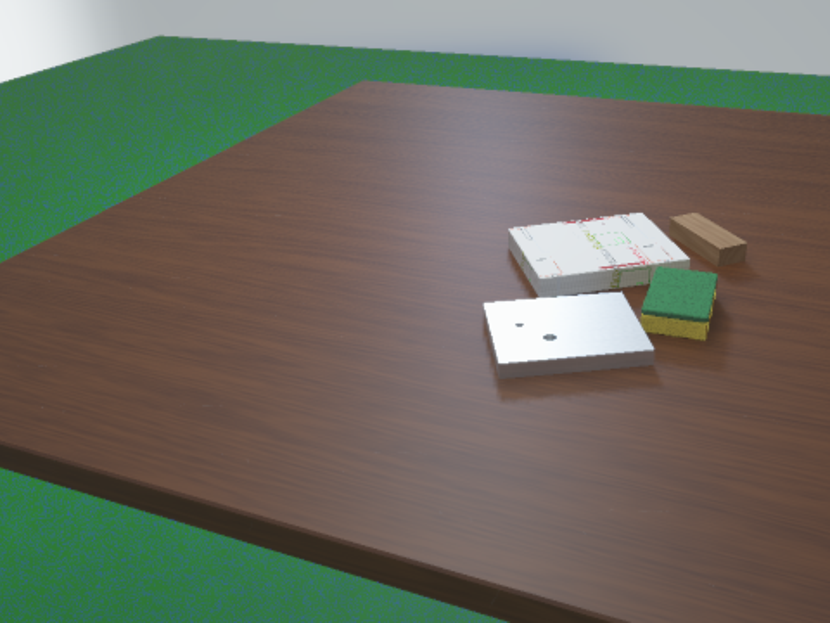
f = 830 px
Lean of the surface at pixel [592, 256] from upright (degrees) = 90°
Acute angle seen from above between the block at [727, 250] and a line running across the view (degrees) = 72°
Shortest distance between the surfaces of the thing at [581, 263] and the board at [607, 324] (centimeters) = 2.6cm
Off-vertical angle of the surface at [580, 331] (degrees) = 90°
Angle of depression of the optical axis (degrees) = 29°
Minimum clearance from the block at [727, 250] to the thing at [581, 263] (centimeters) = 2.6cm
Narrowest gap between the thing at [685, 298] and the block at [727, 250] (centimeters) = 6.3cm
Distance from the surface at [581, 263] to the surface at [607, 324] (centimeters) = 10.6cm
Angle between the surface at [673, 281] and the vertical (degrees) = 90°
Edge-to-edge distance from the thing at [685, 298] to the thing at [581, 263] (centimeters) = 0.9cm
